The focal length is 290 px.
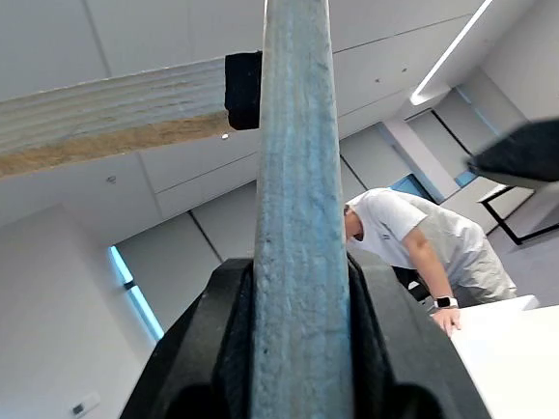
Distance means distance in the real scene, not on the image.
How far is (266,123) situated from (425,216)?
107.4 cm

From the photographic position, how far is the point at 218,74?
0.134m

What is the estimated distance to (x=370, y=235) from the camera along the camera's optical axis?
3.697ft

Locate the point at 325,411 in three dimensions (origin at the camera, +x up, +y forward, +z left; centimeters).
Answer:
(-4.4, 5.9, -1.0)

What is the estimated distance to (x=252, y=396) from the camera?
6.2 cm

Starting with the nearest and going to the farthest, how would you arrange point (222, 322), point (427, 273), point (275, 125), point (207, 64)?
point (222, 322) → point (275, 125) → point (207, 64) → point (427, 273)

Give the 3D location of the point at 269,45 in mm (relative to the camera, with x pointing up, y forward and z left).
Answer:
(57, 108, 3)

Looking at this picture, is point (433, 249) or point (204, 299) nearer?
point (204, 299)

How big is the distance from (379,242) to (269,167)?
1.108 metres

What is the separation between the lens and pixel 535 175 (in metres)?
0.121

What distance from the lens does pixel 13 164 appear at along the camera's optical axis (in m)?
0.132

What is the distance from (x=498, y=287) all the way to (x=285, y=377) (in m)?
1.243

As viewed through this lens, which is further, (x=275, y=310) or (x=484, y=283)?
(x=484, y=283)

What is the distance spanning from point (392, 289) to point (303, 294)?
21mm

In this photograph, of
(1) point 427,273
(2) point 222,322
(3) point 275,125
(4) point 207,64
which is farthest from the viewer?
(1) point 427,273

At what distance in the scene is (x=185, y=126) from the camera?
0.131 metres

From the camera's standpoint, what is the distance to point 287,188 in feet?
0.272

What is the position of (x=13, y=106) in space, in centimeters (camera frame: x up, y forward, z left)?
(4.4, 13.5, 11.5)

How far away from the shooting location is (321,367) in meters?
0.062

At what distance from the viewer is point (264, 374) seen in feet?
0.207

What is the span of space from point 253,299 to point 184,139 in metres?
0.090

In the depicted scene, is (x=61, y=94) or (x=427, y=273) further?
(x=427, y=273)

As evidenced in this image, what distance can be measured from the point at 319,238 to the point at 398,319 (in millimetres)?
27
